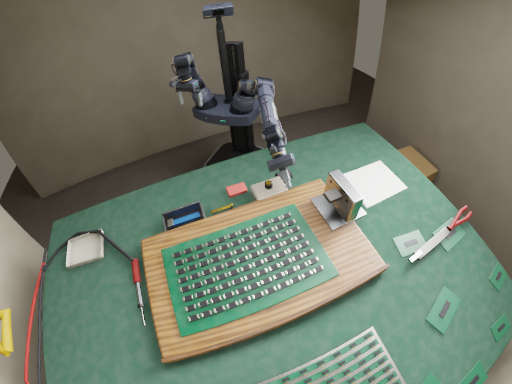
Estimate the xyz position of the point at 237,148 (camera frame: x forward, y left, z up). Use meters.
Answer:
(2.111, 0.163, 0.383)

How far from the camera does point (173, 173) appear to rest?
2371 millimetres

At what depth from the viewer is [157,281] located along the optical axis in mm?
807

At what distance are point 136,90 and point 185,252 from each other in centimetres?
191.6

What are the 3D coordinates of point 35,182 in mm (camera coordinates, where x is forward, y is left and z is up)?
(2089, 2673, 115)

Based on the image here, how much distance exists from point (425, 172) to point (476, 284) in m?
1.258

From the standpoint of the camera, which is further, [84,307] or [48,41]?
[48,41]

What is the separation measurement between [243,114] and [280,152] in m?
0.668

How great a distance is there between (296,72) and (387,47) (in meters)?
1.113

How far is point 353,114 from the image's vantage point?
297.1 cm

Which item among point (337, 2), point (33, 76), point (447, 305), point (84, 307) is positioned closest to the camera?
point (447, 305)

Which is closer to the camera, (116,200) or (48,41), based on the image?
(116,200)

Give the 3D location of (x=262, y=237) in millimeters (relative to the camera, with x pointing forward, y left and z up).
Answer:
(909, -25, -172)

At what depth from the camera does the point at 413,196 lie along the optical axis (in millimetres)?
1048

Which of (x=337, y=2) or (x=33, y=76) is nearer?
(x=33, y=76)

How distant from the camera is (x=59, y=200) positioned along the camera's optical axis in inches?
87.79

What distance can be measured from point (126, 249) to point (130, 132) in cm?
180.3

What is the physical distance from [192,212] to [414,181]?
1147 mm

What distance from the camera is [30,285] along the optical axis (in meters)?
1.293

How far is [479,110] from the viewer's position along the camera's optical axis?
1159mm

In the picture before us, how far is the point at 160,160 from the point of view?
2.535 m

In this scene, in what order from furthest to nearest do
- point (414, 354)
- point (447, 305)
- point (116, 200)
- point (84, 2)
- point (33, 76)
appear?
point (33, 76), point (84, 2), point (116, 200), point (447, 305), point (414, 354)

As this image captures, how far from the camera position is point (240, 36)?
6.760ft
